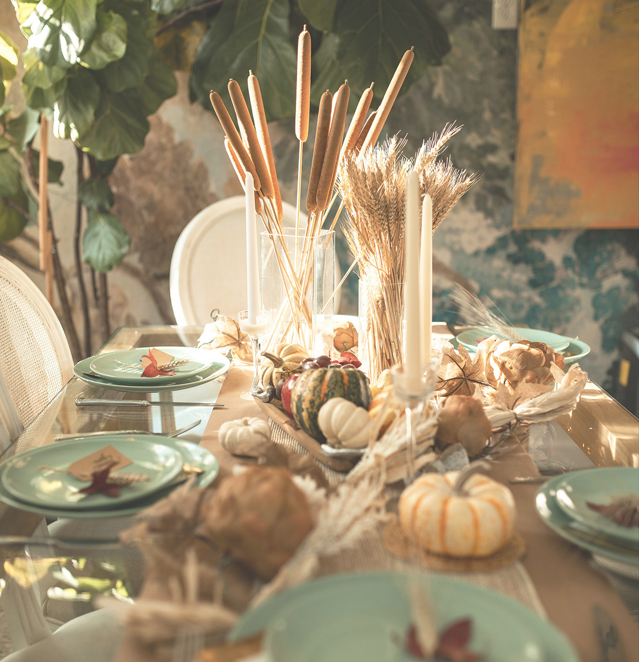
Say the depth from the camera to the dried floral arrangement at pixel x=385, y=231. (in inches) Estimated at 57.7 inches.
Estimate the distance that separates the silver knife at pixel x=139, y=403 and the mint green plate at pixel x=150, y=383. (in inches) About 3.9 inches, straight-line.
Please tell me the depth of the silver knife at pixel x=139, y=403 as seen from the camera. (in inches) Looks like 59.9 inches.
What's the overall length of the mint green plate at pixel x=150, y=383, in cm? Around 26.3 centimetres long.
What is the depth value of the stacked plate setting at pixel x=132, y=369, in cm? Roughly 167.6 centimetres.
